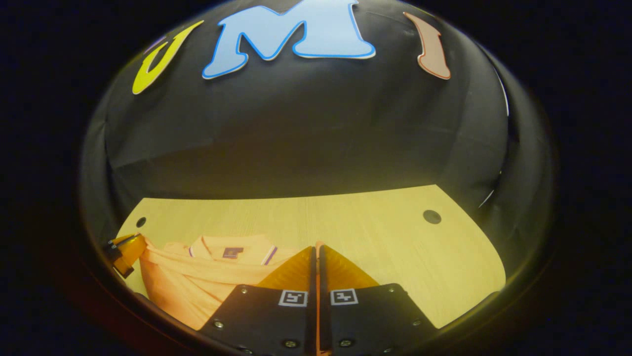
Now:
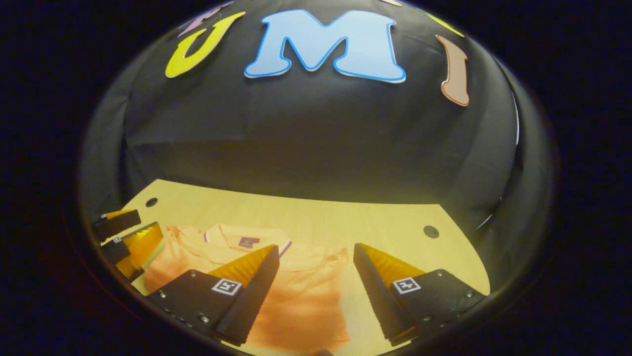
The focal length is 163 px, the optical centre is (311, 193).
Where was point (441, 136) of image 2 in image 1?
[426, 111]
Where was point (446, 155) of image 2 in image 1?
[435, 131]
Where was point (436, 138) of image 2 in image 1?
[421, 114]
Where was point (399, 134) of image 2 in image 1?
[379, 113]
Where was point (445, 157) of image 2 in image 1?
[434, 134]
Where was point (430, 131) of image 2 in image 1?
[413, 107]
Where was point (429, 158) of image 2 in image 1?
[417, 136]
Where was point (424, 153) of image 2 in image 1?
[410, 131]
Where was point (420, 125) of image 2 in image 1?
[401, 102]
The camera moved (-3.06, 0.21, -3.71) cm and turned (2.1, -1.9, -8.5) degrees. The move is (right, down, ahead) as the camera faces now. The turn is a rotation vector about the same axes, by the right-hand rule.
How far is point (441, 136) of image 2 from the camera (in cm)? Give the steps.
Match in image 1: (426, 111)
Lens distortion: too large to triangulate
Depth ≈ 31.8 cm
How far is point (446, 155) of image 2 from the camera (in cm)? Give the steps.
Match in image 1: (435, 131)
Lens distortion: too large to triangulate
Depth ≈ 35.2 cm
